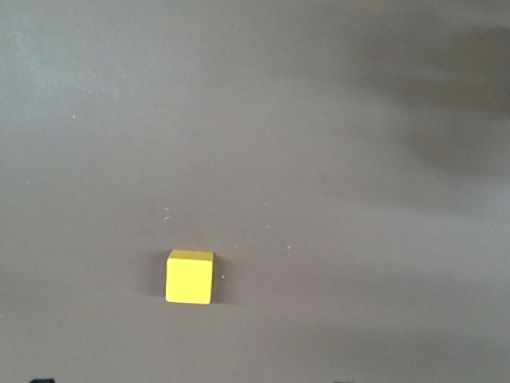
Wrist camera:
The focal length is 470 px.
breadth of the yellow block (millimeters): 49
